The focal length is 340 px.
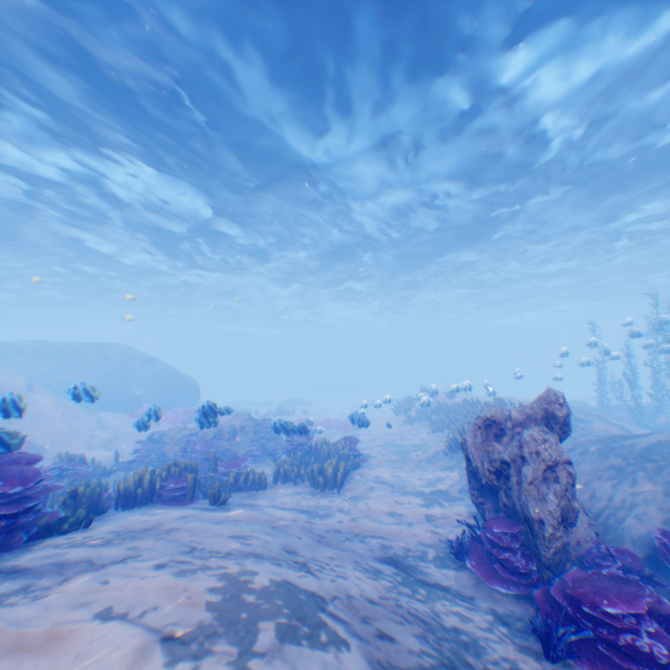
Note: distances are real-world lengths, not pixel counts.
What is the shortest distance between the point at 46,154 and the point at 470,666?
2009 centimetres

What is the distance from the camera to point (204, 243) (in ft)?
76.2

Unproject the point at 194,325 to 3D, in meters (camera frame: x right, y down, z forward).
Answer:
(-24.05, -1.70, 57.22)

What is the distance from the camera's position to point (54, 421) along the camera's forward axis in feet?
51.0

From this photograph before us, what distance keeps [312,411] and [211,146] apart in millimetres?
23546

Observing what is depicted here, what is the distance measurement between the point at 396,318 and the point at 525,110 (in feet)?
141

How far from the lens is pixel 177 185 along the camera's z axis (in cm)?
1631

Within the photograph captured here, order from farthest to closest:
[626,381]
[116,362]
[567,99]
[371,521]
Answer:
[116,362]
[626,381]
[567,99]
[371,521]

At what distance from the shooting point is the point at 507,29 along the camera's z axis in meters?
9.22

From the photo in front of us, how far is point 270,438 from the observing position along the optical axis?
15.4 metres

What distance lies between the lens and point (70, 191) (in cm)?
1659

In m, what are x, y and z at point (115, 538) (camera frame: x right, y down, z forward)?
(-2.90, 2.69, 4.43)

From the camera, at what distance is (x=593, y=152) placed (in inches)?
567

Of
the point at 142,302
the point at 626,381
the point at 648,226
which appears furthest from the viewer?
the point at 142,302

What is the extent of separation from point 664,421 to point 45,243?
38.6 meters

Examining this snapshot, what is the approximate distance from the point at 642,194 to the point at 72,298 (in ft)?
165

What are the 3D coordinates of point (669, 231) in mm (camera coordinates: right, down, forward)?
(22668, -6988, 22703)

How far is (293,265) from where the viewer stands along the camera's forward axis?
92.0 ft

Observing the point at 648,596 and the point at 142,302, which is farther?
the point at 142,302

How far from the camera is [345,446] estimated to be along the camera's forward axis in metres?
12.4

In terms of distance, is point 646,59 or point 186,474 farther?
point 646,59

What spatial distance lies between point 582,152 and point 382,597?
715 inches

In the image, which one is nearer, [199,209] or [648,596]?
[648,596]
